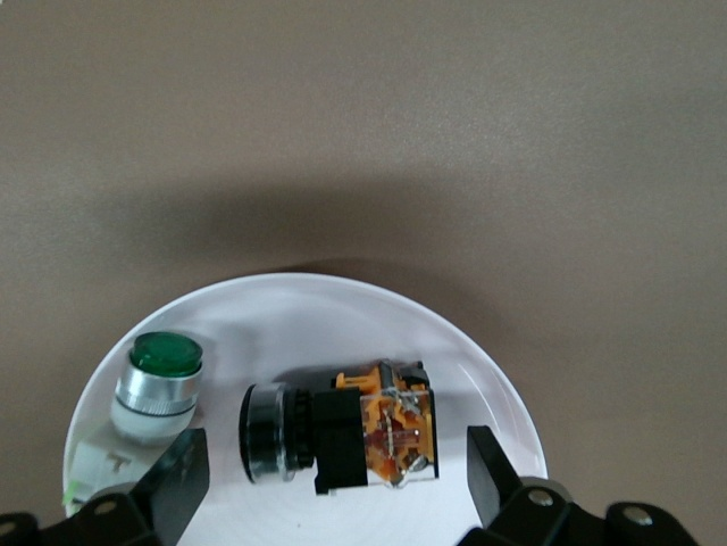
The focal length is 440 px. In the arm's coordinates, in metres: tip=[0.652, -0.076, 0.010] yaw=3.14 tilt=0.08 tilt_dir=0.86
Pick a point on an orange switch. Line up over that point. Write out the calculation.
Orange switch: pixel (342, 424)
Where the gripper would land: (337, 434)
Offset right in the picture ≈ 0.003 m
Offset up in the picture ≈ 0.010 m
Picture right, in the arm's axes = (cos(yaw), sin(yaw)) = (cos(3.14), sin(3.14)) = (-1.000, 0.002)
Picture up, in the arm's axes = (-sin(yaw), cos(yaw)) = (-0.002, -1.000)
Move = offset right * picture right + offset up * picture up = 0.003 * (-1.000, 0.002) + 0.010 * (-0.002, -1.000) = (-0.003, -0.010) m
New position = tip + move = (0.652, -0.076) + (-0.003, -0.010) = (0.649, -0.086) m
Length of the move = sqrt((-0.003)^2 + (-0.010)^2) = 0.010 m
Lined up before the move (within 0.02 m)? 0.010 < 0.02, so yes
